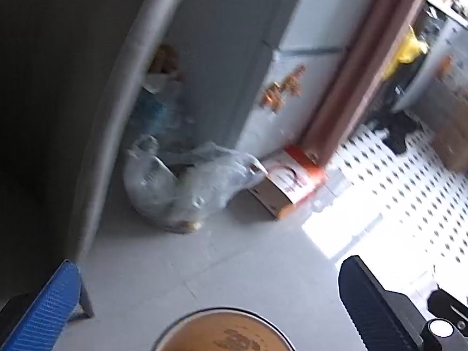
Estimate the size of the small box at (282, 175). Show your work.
Actual size: about 21.1 cm
Edge pixels: (266, 159), (306, 200)
Size in the image = sqrt((306 - 266)^2 + (200 - 159)^2) = 57 px
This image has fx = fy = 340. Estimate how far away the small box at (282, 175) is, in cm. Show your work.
Distance from the camera = focal length * actual size / size in the image = 340 * 21.1 / 57 = 125.9 cm
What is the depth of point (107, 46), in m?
0.261
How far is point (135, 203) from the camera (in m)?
0.989
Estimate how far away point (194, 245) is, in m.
1.031
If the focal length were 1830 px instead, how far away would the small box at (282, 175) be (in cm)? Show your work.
Distance from the camera = focal length * actual size / size in the image = 1830 * 21.1 / 57 = 677.4 cm
